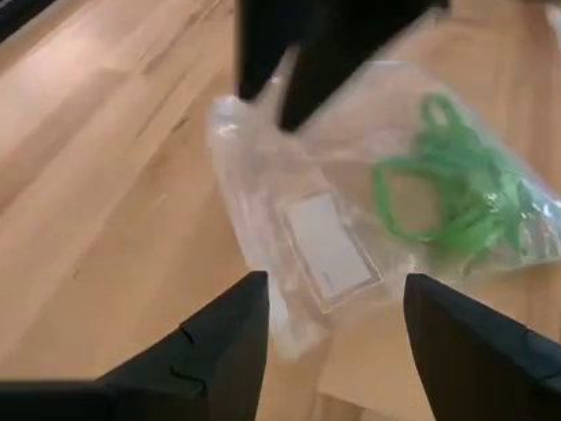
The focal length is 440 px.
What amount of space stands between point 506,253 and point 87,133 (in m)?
0.247

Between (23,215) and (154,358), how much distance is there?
21.3cm

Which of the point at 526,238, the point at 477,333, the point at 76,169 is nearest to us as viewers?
the point at 477,333

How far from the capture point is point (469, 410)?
0.238 ft

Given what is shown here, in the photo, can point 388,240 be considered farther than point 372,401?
Yes

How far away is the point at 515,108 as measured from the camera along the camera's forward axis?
25.7 centimetres

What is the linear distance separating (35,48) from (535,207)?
36.3cm

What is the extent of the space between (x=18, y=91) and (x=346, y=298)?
0.272m

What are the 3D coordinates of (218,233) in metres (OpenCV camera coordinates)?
(-0.031, 0.012, 0.220)

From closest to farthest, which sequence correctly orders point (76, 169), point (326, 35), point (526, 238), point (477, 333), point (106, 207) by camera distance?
point (477, 333)
point (326, 35)
point (526, 238)
point (106, 207)
point (76, 169)

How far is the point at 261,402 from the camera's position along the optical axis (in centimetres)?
16.8

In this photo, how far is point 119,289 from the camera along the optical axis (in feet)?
0.676

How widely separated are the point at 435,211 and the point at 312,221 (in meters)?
0.061

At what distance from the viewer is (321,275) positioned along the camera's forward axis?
19.6 cm

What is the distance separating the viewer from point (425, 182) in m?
0.225

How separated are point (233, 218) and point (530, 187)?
0.492 feet

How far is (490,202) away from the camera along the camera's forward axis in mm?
205

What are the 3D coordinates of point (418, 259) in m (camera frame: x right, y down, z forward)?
(0.063, 0.022, 0.198)

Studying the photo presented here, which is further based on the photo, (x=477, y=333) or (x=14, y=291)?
(x=14, y=291)

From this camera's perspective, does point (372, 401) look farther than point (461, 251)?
No

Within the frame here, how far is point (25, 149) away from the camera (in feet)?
0.899

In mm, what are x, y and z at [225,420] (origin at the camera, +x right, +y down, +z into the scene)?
(-8, 32, 67)

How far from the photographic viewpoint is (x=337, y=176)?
234mm
